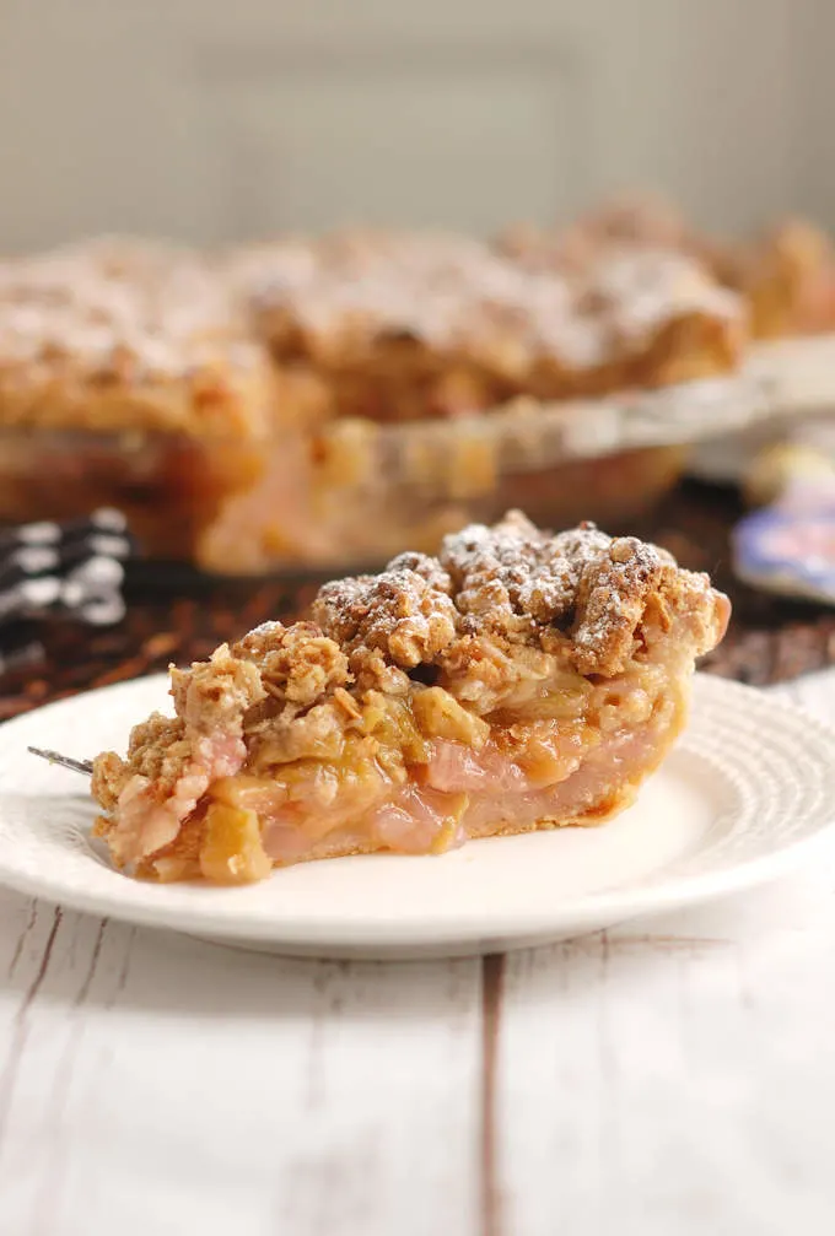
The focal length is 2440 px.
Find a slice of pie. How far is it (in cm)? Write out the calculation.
Location: (420, 710)
Edges: (98, 824), (726, 605)
Size in pixels = √((726 - 98)² + (824 - 605)²) = 665 px
Real size ≈ 11.5 cm
Distance = focal length × real size / size in pixels = 2440 × 11.5 / 665 = 42.2 cm
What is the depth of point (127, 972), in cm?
39.4
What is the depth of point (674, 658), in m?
0.434
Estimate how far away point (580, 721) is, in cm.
43.2
